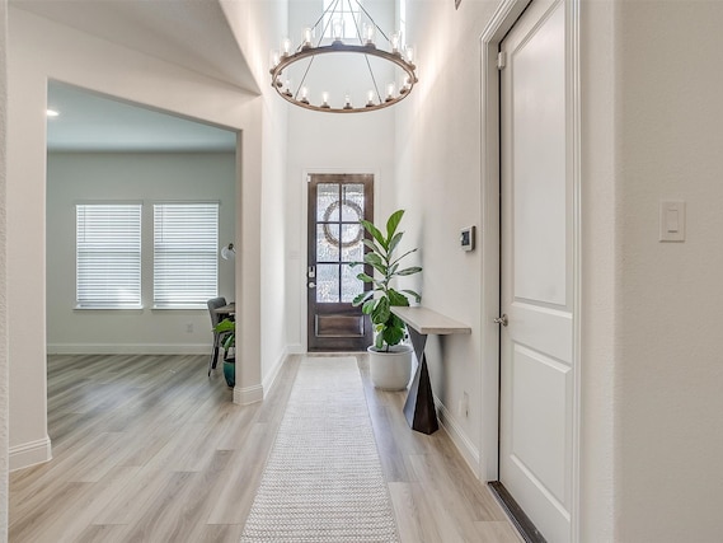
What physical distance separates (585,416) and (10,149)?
3016 millimetres

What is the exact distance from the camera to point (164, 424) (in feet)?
9.84

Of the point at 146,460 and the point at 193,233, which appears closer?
the point at 146,460

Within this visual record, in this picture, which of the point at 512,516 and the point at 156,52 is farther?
the point at 156,52

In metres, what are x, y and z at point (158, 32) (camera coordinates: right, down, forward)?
(-1.23, -1.45, 2.57)

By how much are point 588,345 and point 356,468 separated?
1524 mm

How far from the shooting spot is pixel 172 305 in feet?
18.0

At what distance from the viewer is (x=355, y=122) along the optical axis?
5.49m

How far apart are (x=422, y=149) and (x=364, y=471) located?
2.67m

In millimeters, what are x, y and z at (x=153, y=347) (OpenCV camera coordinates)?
(-2682, 981, 5461)

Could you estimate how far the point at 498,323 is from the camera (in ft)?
7.03

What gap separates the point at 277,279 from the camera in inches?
184

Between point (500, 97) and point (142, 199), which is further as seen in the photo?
point (142, 199)

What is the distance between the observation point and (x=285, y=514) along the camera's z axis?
191 centimetres

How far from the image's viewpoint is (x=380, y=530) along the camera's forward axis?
1793mm

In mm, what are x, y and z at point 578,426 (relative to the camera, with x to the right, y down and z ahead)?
(701, 500, 1367)

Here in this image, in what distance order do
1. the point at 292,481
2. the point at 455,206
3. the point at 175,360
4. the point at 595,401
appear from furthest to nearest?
1. the point at 175,360
2. the point at 455,206
3. the point at 292,481
4. the point at 595,401

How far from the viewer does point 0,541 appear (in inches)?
33.6

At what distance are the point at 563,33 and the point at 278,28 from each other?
3735mm

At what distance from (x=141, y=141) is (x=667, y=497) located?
18.1 feet

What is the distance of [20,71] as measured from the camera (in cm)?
234

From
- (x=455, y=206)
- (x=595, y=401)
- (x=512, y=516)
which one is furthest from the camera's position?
(x=455, y=206)

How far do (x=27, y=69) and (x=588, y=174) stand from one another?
9.49 feet
